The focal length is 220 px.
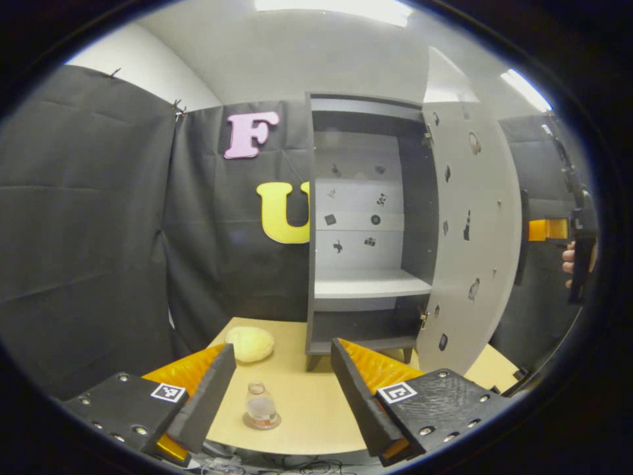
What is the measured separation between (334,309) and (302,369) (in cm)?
33.7

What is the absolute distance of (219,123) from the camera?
1039 millimetres

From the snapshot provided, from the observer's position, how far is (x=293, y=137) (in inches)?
42.28

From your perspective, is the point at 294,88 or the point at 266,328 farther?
the point at 294,88

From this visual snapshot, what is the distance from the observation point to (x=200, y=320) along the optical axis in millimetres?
1010

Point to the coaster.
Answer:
[262,423]

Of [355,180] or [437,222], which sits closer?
[437,222]

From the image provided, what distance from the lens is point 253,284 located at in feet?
3.39

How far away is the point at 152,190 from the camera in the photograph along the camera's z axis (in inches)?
35.10

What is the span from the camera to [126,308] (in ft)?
2.17

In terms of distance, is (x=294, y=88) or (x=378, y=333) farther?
(x=294, y=88)

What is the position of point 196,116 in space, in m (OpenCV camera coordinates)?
(-0.757, -0.946, 1.026)

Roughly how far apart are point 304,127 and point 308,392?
143.3 centimetres

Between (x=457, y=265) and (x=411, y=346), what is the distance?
0.38 metres

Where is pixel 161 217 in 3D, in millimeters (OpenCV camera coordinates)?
(-886, -140, 976)

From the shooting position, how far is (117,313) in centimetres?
59.2

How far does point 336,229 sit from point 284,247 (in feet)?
1.00

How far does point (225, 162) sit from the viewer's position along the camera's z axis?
1.03 meters
